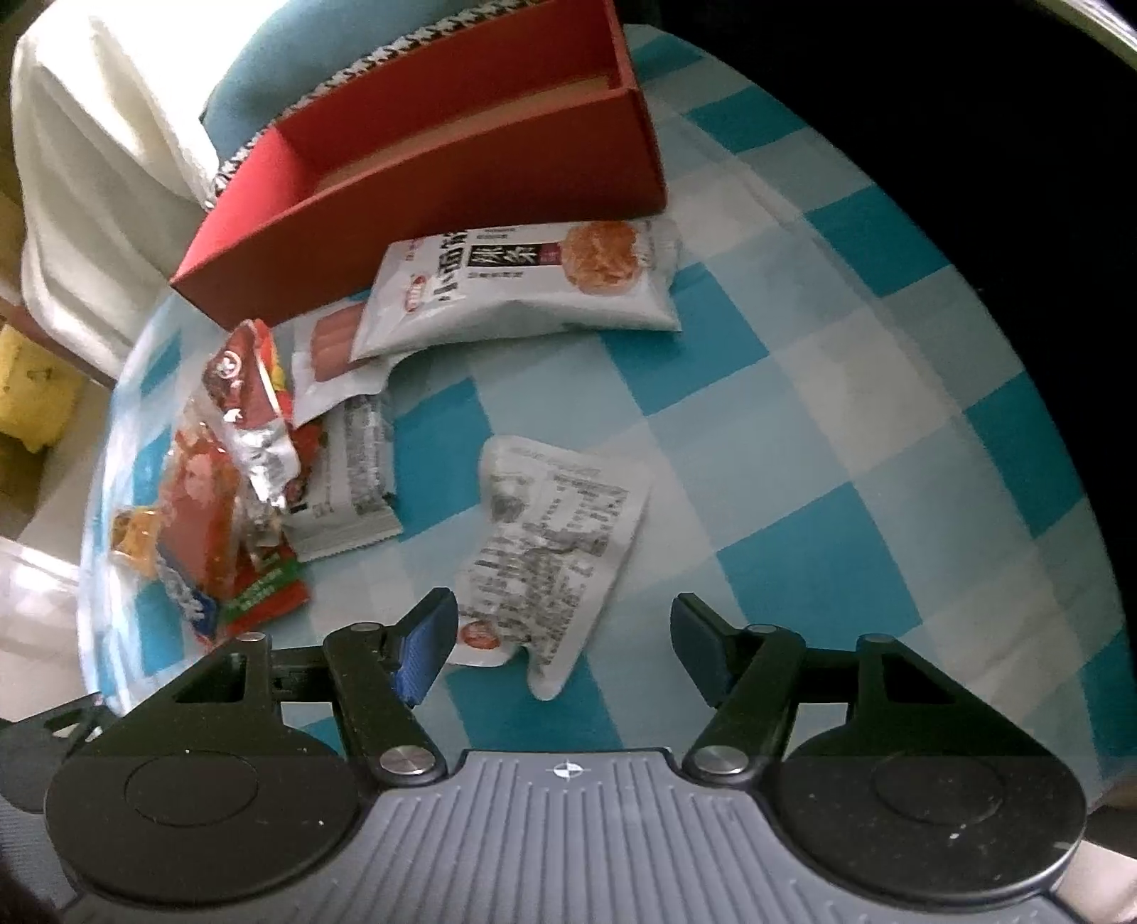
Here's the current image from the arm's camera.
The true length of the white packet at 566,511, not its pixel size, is 2.8 in.
